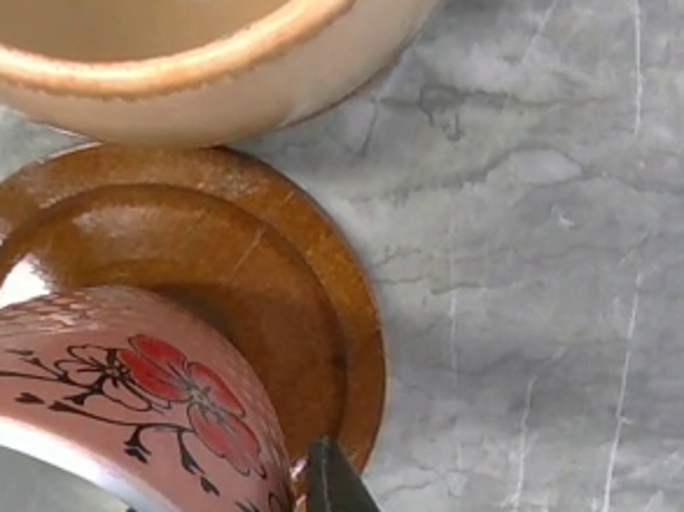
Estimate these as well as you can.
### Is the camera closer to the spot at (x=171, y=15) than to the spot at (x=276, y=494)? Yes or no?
no

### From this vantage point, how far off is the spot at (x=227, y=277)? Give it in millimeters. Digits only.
208

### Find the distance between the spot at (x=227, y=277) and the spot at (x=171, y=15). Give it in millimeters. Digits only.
57

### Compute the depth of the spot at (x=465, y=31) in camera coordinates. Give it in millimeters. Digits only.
207

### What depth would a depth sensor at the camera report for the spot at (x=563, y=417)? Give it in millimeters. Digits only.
225

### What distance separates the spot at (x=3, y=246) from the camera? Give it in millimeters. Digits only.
205

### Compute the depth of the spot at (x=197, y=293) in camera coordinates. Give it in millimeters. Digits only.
208

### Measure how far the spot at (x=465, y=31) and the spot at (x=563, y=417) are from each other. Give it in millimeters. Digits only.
94

